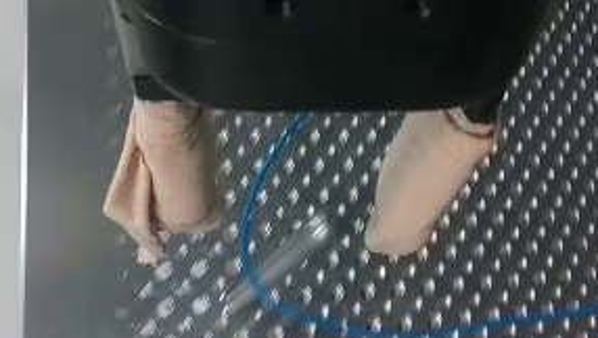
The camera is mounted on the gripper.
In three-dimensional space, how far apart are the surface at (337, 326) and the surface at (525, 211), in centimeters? roughly 16.0 centimeters
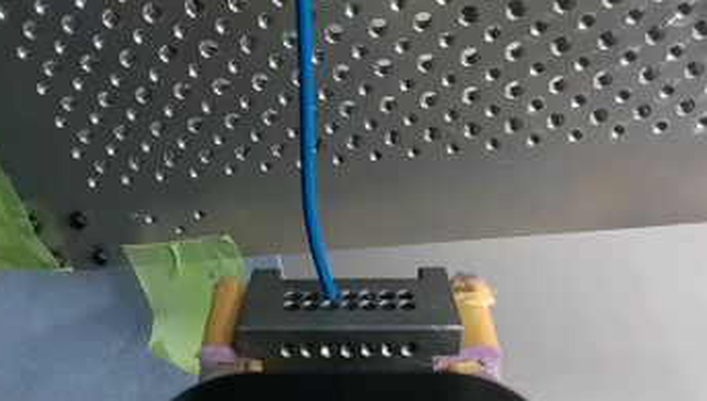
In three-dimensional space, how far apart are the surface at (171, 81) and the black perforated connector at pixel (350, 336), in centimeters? roughly 22.7 centimeters
